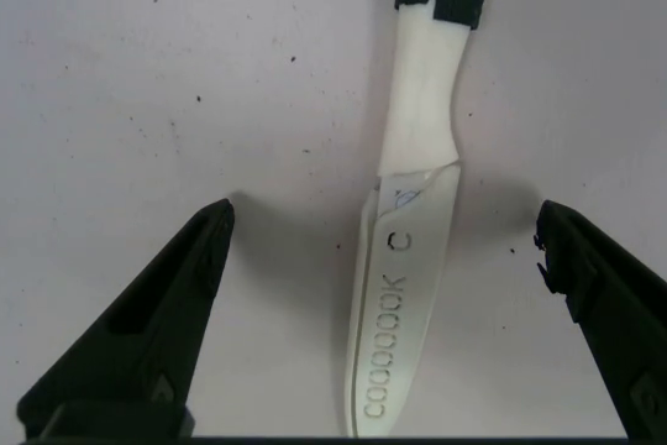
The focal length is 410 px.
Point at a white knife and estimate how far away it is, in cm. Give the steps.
Pixel: (408, 209)
Opposite edges: (364, 209), (450, 223)
Apparent size = √((450 − 364)² + (223 − 209)²) = 87 px
Actual size ≈ 2.7 cm
Depth = focal length × actual size ÷ apparent size = 410 × 2.7 ÷ 87 = 12.7 cm
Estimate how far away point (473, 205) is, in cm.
12.9
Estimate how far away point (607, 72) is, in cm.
11.6
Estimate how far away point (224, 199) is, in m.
0.122
